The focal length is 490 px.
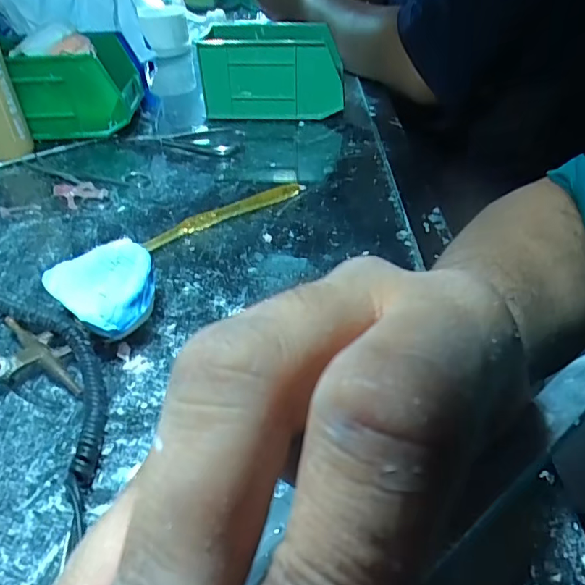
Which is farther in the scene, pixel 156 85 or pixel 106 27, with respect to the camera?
pixel 156 85

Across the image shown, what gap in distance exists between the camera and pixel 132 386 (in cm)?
27.4

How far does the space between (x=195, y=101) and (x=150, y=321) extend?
1.287 feet

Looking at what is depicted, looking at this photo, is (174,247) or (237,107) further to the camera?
(237,107)

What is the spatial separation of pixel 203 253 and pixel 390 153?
27.2cm

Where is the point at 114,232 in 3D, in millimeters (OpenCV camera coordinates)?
(-145, -49, 401)

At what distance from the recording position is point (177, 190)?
0.456 meters

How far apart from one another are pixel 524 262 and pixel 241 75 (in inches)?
17.23

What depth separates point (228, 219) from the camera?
16.22 inches

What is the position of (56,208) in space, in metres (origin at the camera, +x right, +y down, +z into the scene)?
(-0.204, -0.072, 0.425)

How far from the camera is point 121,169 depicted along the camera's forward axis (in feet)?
1.593

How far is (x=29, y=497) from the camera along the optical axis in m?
0.225

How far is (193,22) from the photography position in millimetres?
1036

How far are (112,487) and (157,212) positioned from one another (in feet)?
0.835

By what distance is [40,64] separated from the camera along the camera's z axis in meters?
0.498

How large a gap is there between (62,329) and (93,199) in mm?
186

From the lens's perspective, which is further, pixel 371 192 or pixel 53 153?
pixel 53 153

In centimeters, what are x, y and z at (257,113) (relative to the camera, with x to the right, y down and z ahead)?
(-4.2, -21.5, 59.1)

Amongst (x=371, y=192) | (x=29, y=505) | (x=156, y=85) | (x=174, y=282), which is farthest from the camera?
(x=156, y=85)

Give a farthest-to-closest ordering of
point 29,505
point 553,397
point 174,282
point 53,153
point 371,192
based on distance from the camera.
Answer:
point 53,153 > point 371,192 > point 174,282 > point 29,505 > point 553,397

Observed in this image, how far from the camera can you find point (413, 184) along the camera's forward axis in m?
0.582

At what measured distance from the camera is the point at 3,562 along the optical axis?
20.3 cm

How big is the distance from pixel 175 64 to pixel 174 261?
1.839 feet
